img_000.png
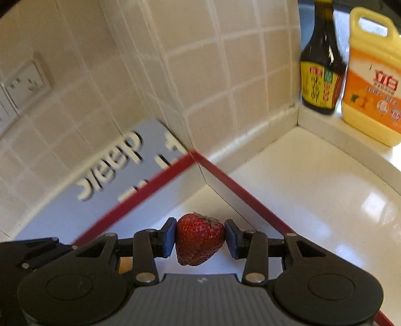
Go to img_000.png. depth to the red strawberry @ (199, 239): 4.6 in
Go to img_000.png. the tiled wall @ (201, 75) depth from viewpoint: 7.8 in
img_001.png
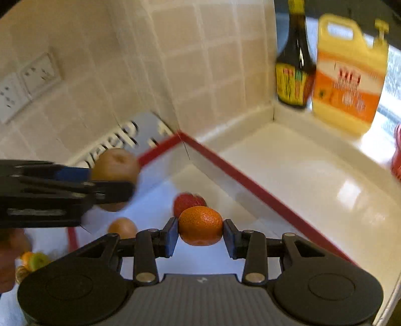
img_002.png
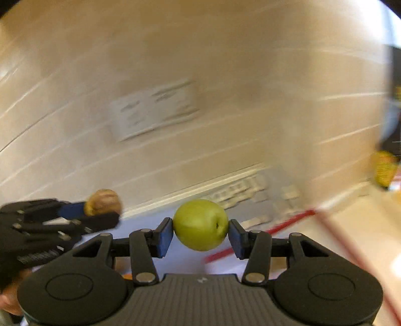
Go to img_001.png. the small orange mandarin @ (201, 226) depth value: 4.9 in
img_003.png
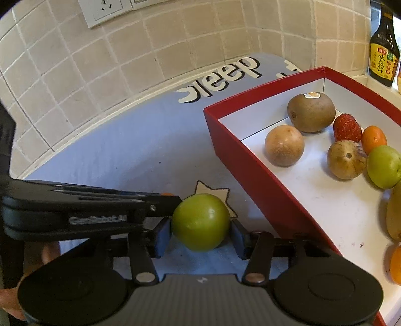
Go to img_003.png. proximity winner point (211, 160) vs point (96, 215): point (96, 215)
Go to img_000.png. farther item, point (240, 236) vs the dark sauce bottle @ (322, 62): the dark sauce bottle @ (322, 62)
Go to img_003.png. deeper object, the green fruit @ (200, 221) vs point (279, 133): point (279, 133)
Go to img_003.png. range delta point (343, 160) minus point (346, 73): -4.6 in
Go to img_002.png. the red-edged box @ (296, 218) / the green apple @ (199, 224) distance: 10.3 in
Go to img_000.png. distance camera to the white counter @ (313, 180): 10.5 in
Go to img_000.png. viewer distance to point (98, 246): 3.0 in
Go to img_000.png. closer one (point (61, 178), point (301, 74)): point (301, 74)
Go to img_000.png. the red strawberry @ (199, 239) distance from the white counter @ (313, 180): 9.4 in
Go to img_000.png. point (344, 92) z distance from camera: 9.1 in
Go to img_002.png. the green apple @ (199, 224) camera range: 4.9 in
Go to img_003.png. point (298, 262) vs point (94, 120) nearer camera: point (298, 262)
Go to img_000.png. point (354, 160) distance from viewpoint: 10.4 in
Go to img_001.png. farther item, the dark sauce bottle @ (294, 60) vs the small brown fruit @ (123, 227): the dark sauce bottle
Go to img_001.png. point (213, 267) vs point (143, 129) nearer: point (213, 267)
